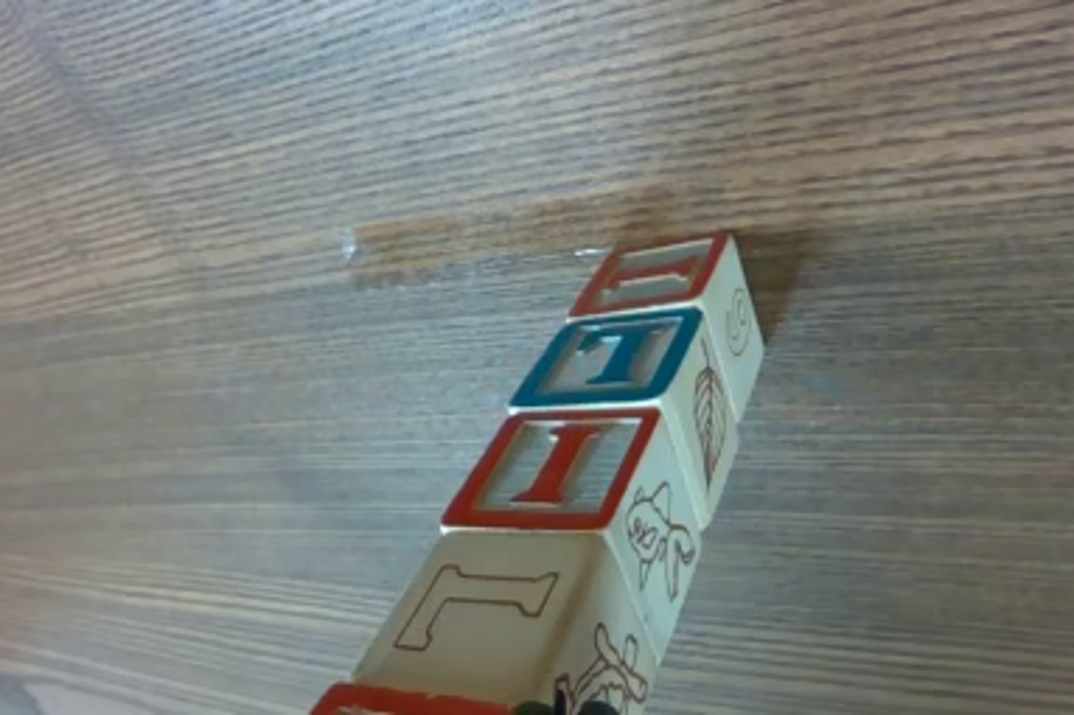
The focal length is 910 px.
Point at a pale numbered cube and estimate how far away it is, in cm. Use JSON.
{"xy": [682, 273], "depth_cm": 18.3}
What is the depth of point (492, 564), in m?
0.130
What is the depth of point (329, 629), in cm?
35.6
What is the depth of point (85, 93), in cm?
23.4
